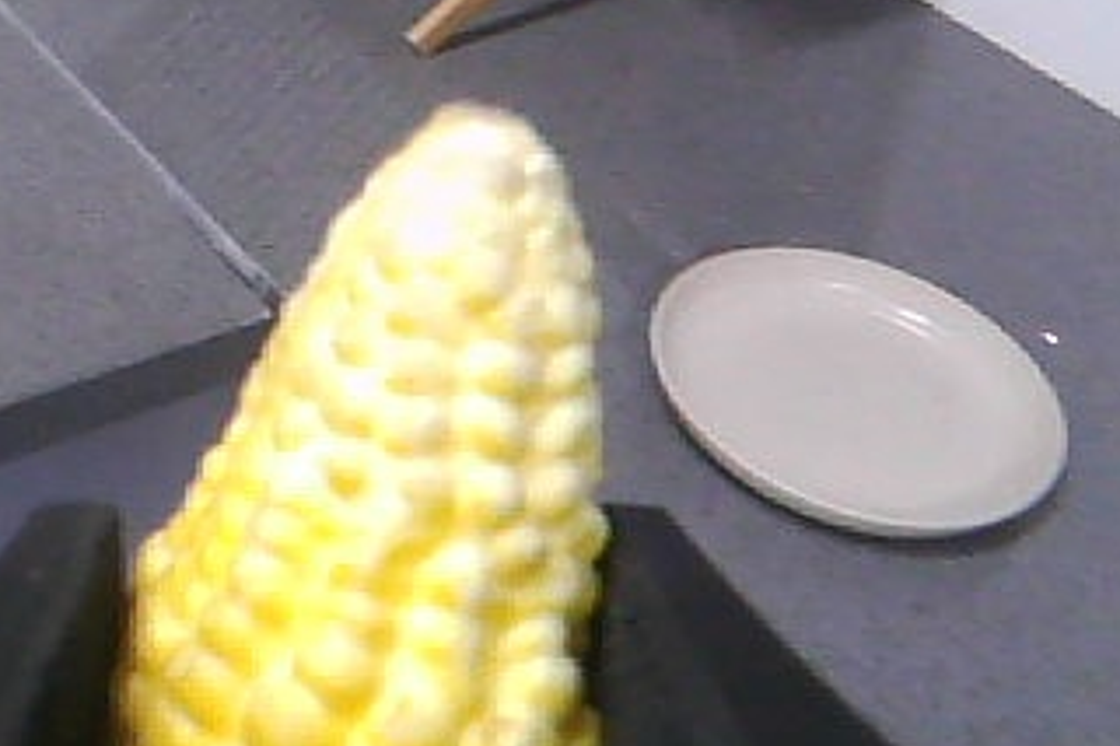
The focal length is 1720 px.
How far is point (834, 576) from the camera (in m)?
0.770
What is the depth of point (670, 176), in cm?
99.9
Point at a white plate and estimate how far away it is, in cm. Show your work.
Pixel: (841, 387)
Edge pixels: (661, 295), (1049, 490)
Size in pixels = √((1049 - 661)² + (490 - 295)²) = 434 px
Physical size ≈ 20.0 cm
Distance = focal length × physical size / size in pixels = 1720 × 20.0 / 434 = 79.3 cm
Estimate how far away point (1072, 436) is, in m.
0.866
